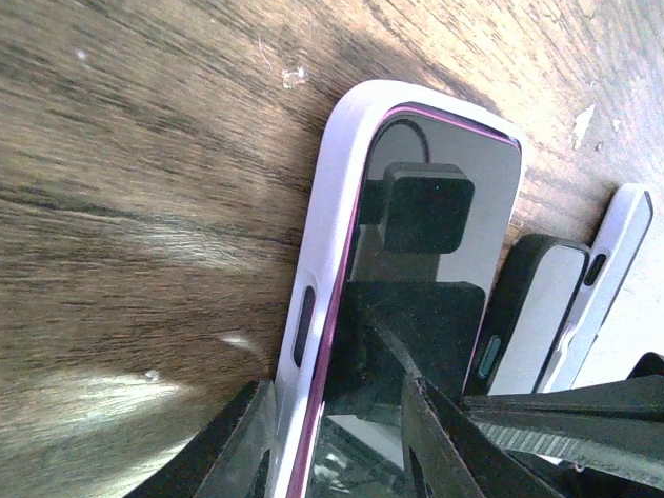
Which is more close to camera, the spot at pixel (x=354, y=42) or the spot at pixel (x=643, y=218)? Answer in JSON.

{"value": "spot at pixel (x=354, y=42)"}

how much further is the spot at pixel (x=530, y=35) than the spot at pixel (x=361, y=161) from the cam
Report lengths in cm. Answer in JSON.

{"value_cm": 4.1}

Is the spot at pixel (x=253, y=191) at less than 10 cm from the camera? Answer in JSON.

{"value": true}

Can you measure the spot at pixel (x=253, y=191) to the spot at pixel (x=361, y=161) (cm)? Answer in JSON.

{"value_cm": 2.2}

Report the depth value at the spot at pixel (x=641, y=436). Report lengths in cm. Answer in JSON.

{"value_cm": 12.3}

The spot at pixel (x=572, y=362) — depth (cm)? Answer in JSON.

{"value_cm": 25.8}

